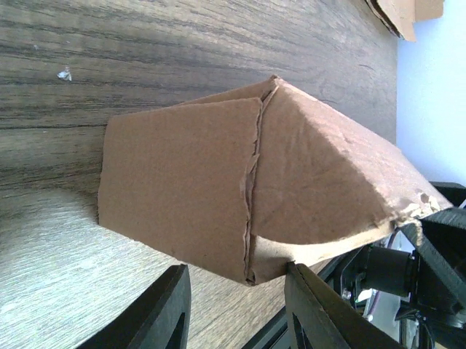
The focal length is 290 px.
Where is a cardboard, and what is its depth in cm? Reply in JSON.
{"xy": [242, 182], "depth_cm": 8.1}
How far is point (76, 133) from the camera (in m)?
0.126
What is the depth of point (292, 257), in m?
0.090
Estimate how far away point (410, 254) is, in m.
0.392
